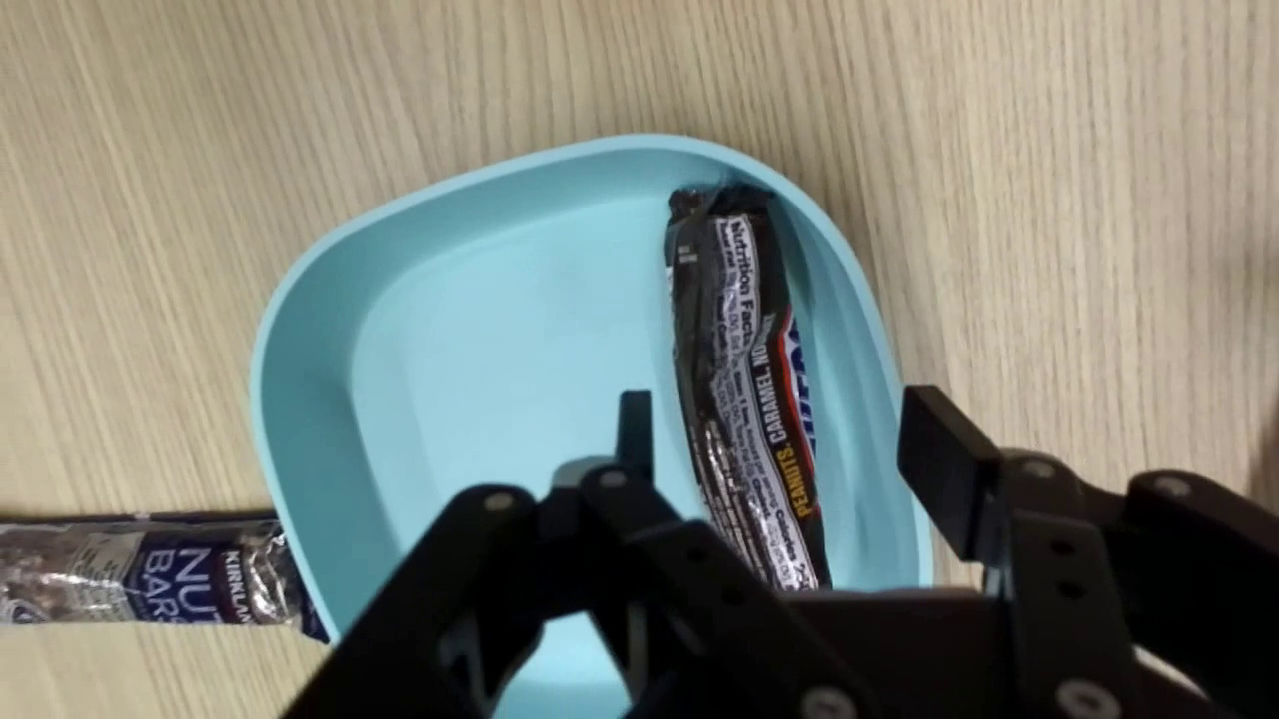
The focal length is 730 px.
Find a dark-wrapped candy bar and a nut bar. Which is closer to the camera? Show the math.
Dark-wrapped candy bar: pixel (738, 368), depth ≈ 18.7 cm
Nut bar: pixel (151, 573), depth ≈ 25.8 cm
Depths: 18.7 < 25.8
Answer: dark-wrapped candy bar
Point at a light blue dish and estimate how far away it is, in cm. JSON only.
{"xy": [500, 329], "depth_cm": 23.9}
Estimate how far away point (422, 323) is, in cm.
24.3
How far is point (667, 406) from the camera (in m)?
0.235
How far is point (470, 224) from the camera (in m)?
0.230
